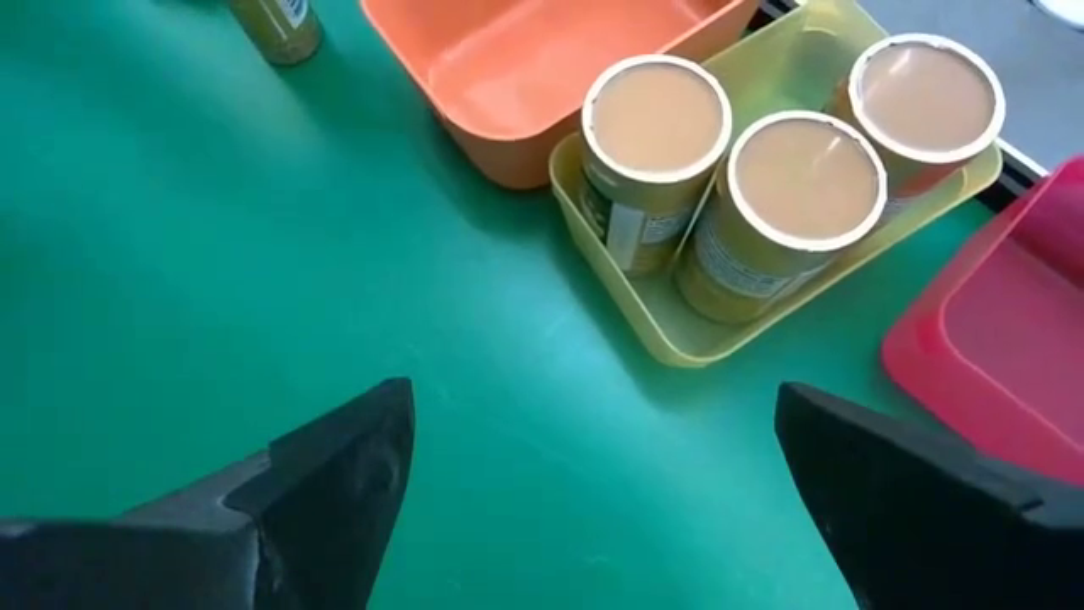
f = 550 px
Prompt: Looking at the tan-topped spice cylinder at pixel [656, 117], how wide is it, in centimeters?
Response: about 5.2 centimetres

Prompt: Give me a length estimate for the tan-topped spice cylinder at pixel [656, 117]. I need it in centimeters.
Response: about 8.3 centimetres

Prompt: For my depth test, please say which of the yellow tray at pixel [781, 70] and the tan-topped spice cylinder at pixel [656, 117] is the farther object.
Response: the yellow tray

Prompt: Guess how far the orange tray at pixel [502, 58] is from the lens. I need it in centimeters.
Response: about 35.7 centimetres

